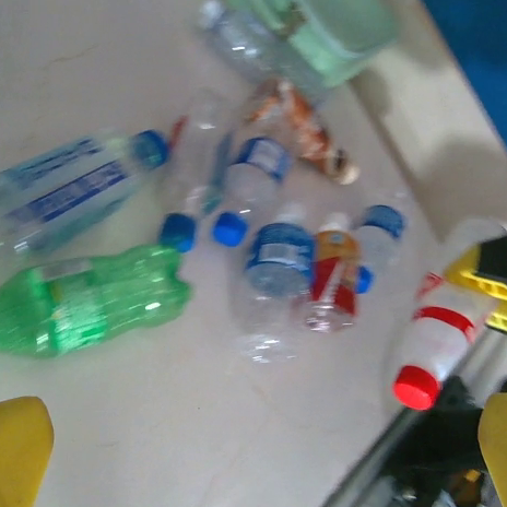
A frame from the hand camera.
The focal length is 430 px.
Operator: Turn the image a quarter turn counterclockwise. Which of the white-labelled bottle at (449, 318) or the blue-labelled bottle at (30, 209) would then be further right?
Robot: the white-labelled bottle
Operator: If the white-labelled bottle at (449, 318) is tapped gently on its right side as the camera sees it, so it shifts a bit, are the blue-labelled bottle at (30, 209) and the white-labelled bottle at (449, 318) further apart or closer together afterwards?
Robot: closer together
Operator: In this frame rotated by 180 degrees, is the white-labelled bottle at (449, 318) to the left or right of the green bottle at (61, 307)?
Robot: left
